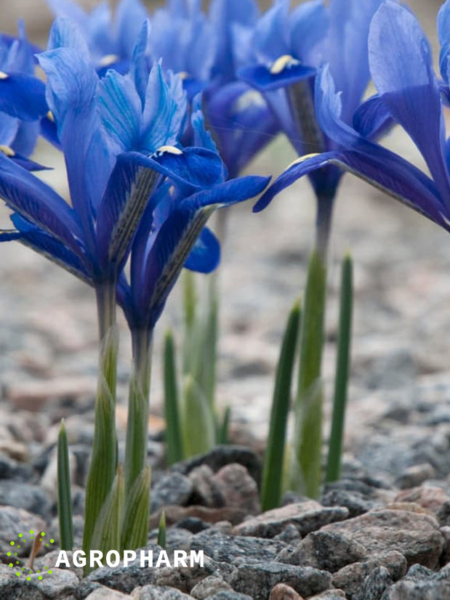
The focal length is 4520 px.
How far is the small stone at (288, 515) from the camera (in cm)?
99.6
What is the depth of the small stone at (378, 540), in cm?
97.2
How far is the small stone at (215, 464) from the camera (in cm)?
105.9
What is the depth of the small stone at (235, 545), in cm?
97.7
